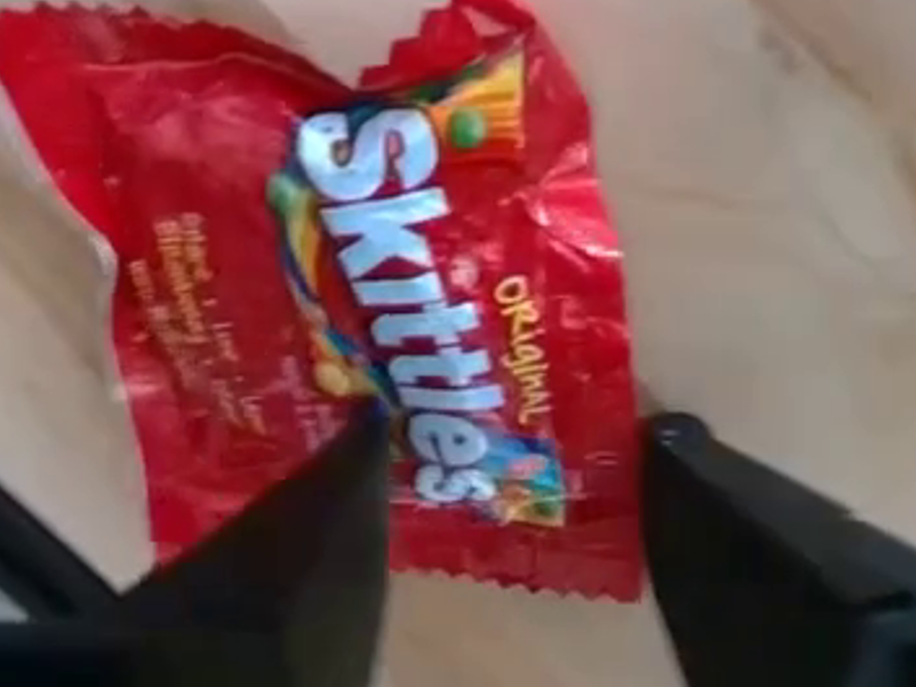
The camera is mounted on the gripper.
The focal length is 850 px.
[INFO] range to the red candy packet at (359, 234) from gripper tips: 39mm
